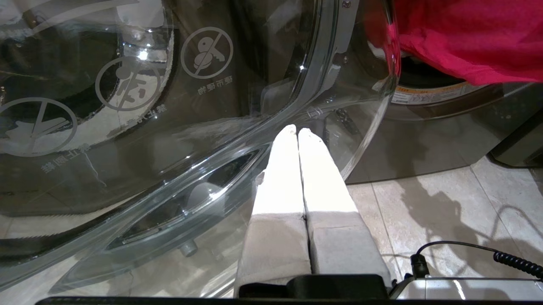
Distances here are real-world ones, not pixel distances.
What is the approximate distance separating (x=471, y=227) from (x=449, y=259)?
0.431 ft

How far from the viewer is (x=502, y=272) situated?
731 millimetres

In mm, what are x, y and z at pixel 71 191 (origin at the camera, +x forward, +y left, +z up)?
(265, 187, -32)

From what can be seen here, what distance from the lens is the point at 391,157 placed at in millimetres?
745

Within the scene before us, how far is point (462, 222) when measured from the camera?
0.802 meters

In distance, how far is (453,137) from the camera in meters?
0.693

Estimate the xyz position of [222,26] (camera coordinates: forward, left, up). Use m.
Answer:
(0.281, 0.047, 0.132)

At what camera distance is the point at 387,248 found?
762 millimetres

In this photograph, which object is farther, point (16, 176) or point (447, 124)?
point (447, 124)

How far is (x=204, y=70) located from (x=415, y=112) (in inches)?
18.98

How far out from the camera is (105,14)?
22.3 cm

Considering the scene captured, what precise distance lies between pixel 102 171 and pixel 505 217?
101.3 centimetres

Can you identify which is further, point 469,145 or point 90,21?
point 469,145

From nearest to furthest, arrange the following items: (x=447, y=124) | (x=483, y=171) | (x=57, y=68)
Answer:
(x=57, y=68) → (x=447, y=124) → (x=483, y=171)

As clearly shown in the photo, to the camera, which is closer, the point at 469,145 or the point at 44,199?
the point at 44,199

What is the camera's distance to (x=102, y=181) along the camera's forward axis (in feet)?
0.909

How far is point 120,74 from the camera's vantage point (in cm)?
24.7

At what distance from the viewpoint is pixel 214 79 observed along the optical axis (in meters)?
0.308

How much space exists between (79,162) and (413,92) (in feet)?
1.904

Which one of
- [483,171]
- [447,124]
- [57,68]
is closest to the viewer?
[57,68]

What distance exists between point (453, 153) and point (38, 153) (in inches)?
34.87

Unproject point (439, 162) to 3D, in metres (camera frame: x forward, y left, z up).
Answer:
(0.810, -0.493, -0.013)

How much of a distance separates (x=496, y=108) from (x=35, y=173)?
31.41 inches
